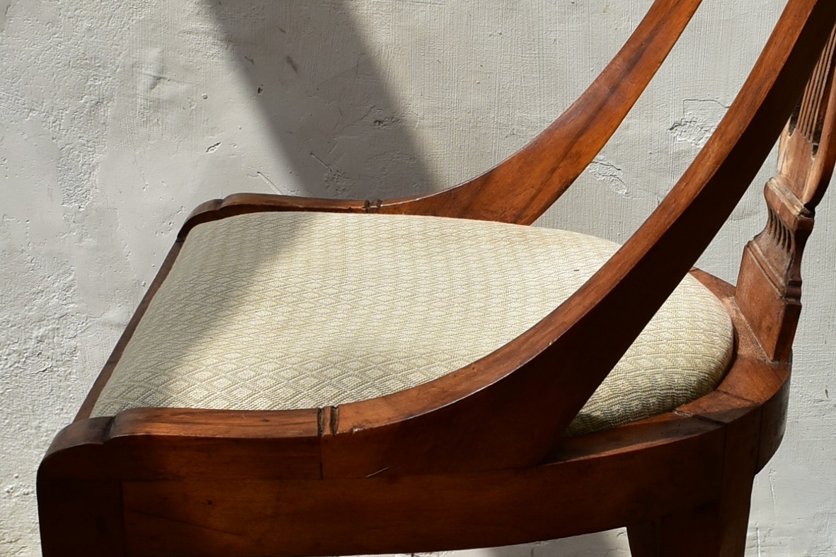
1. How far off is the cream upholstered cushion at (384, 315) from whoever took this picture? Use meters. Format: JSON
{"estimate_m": 1.38}
